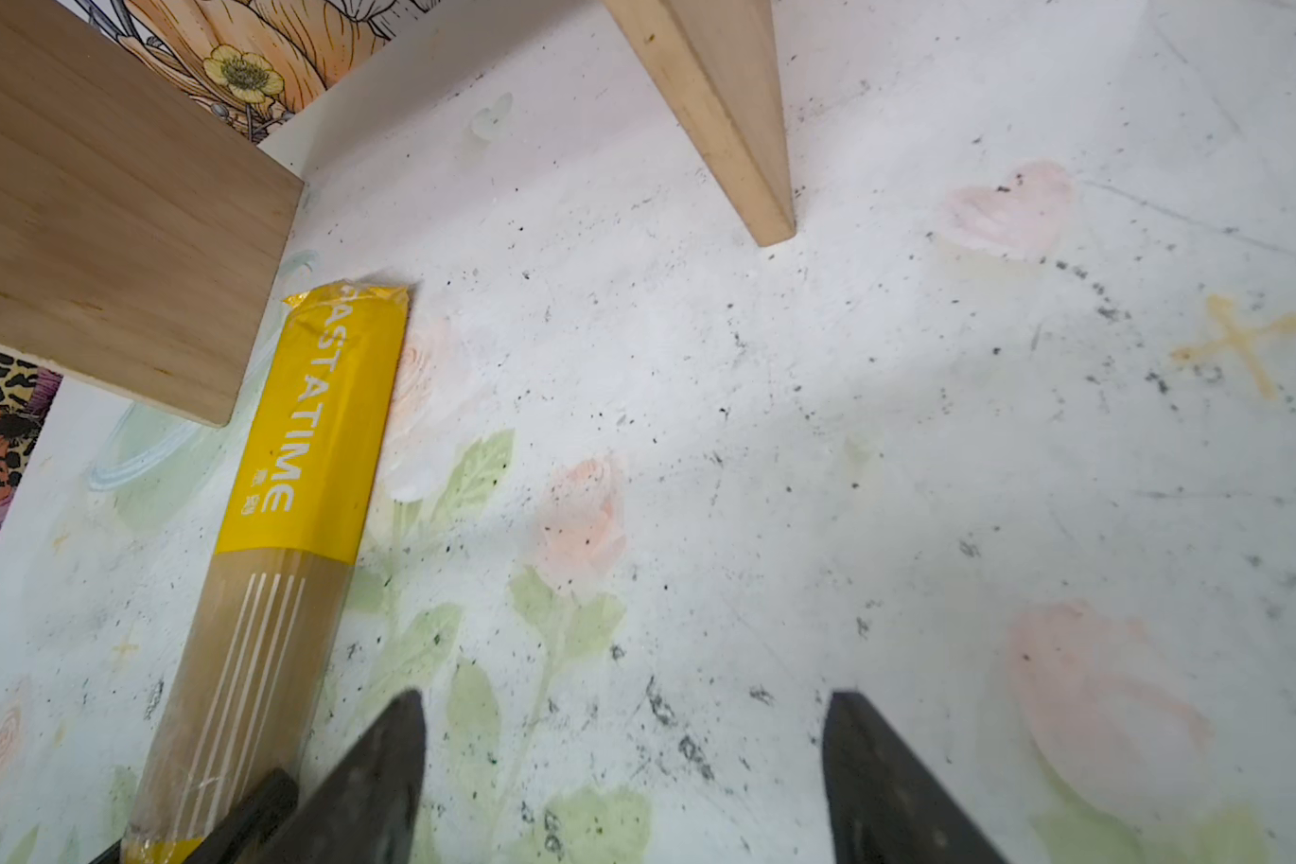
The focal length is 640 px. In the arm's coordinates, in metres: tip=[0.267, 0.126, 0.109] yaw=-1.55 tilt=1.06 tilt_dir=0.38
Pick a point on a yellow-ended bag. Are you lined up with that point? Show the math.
Yellow-ended bag: at (284, 551)
Going straight down, the gripper lands at: (826, 726)
Error right in the picture ≈ -0.219 m
Error up in the picture ≈ 0.066 m
Picture right, in the arm's axes = (cos(yaw), sin(yaw)) = (cos(-1.55), sin(-1.55)) = (0.021, -1.000)
Picture up, in the arm's axes = (-sin(yaw), cos(yaw)) = (1.000, 0.021)
Move = error right × picture right + error up × picture up = -0.219 × (0.021, -1.000) + 0.066 × (1.000, 0.021) = (0.061, 0.220) m
New position = tip + move = (0.267, 0.126) + (0.061, 0.220) = (0.328, 0.346) m
Length of the move = √(0.061² + 0.220²) = 0.228 m
Lined up (within 0.02 m)? 0.228 ≥ 0.02, so no
